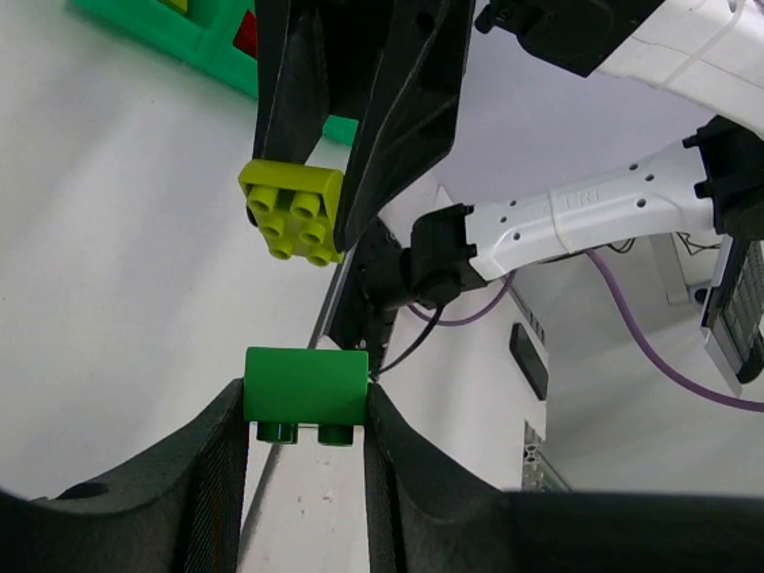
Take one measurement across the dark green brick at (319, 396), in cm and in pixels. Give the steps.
True size ≈ 3.0 cm
Edges: (243, 394), (365, 398)
Size in pixels = √((365 − 243)² + (398 − 394)²) = 122 px
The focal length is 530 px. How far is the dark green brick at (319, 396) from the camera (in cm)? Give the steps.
Depth = focal length × true size / size in pixels = 530 × 3.0 / 122 = 13.0 cm
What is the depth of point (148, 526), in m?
0.061
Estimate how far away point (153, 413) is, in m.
0.385
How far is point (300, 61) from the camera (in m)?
0.203
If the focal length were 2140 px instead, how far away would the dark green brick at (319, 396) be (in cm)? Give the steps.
Depth = focal length × true size / size in pixels = 2140 × 3.0 / 122 = 52.6 cm
